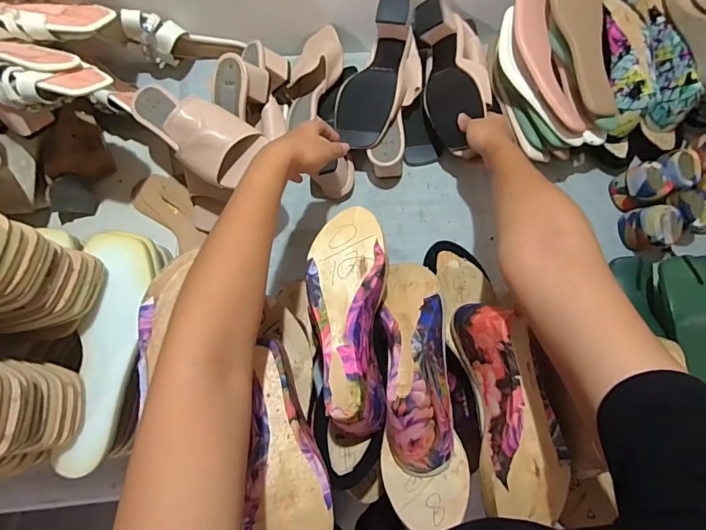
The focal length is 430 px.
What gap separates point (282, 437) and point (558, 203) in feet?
1.066

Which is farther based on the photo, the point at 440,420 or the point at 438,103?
the point at 438,103

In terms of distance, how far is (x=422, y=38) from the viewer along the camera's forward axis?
2.262 ft

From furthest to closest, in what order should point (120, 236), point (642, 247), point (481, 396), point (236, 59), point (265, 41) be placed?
1. point (265, 41)
2. point (642, 247)
3. point (236, 59)
4. point (120, 236)
5. point (481, 396)

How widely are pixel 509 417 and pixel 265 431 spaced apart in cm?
22.1

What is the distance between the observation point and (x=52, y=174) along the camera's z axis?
64.0cm

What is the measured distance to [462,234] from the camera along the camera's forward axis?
67.7 centimetres

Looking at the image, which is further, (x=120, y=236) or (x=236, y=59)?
(x=236, y=59)

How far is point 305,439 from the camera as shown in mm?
381

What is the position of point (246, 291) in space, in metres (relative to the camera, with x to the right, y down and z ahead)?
(-0.082, 0.020, 0.330)

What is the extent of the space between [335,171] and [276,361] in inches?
13.34

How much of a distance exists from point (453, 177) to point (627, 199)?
274mm

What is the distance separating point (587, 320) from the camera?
0.958 ft

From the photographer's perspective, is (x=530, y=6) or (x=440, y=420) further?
(x=530, y=6)

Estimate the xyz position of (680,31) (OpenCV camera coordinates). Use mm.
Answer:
(497, -354, 634)

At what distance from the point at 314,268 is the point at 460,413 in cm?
25.0

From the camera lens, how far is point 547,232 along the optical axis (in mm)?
359

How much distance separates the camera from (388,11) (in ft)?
2.085

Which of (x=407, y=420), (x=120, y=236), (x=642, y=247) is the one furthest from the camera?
(x=642, y=247)

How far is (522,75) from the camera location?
627mm

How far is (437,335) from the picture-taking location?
0.429 m

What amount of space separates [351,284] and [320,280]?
0.031 metres

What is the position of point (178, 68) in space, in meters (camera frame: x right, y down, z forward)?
(-0.303, -0.342, 0.748)
